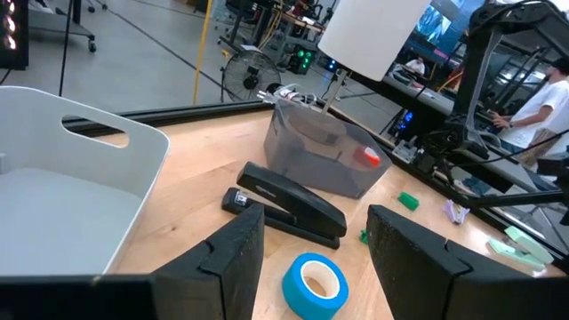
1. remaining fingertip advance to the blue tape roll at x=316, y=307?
10.0 centimetres.
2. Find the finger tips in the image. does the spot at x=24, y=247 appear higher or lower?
Lower.
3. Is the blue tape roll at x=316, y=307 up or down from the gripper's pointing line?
Down.
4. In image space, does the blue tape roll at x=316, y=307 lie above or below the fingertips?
Below.
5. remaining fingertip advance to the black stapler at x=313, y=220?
20.6 centimetres.
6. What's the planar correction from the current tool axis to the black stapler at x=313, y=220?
2.1 centimetres right and 12.9 centimetres down.
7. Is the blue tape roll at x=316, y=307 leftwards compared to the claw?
No.
